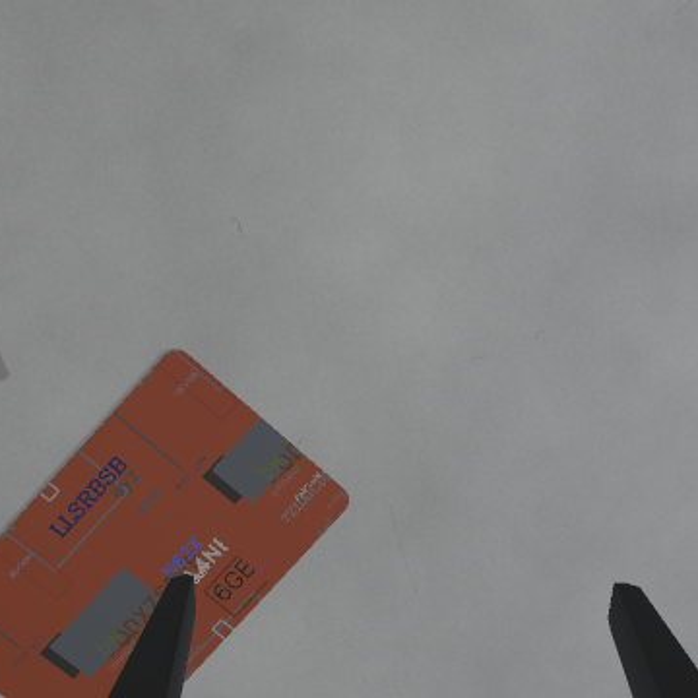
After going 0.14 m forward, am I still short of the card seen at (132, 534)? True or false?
false
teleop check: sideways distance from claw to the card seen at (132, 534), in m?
0.054 m left
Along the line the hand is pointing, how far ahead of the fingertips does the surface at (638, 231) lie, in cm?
9.6 cm
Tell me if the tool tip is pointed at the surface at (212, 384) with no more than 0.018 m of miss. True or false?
false
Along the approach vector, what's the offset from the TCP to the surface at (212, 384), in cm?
7.1 cm
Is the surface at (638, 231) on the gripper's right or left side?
right
